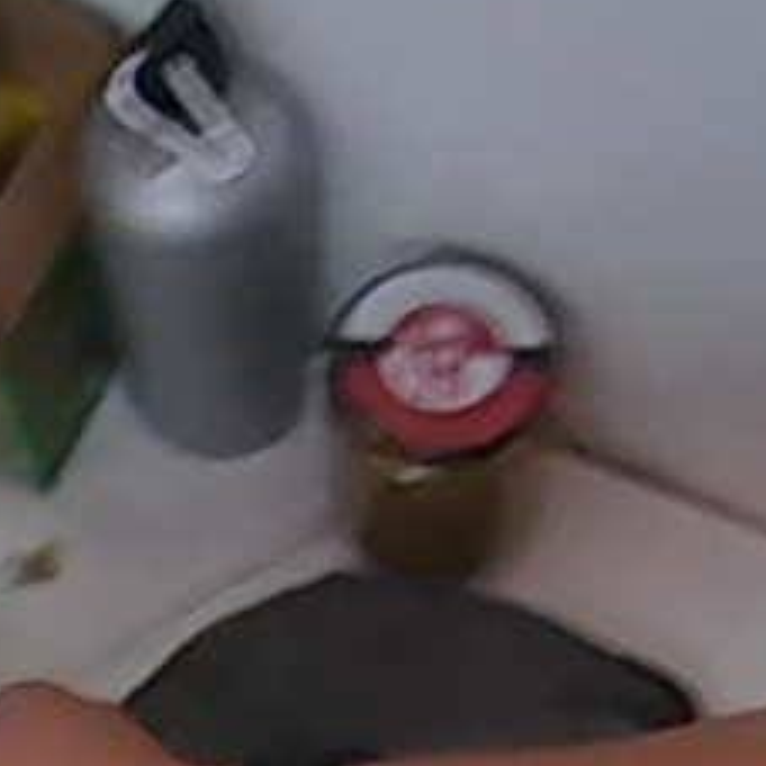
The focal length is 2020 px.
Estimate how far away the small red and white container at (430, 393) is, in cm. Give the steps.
Endpoints: (442, 247), (442, 578)
True size ≈ 11.4 cm
Apparent size = 578 - 247 = 331 px
Depth = focal length · true size / apparent size = 2020 · 11.4 / 331 = 69.6 cm
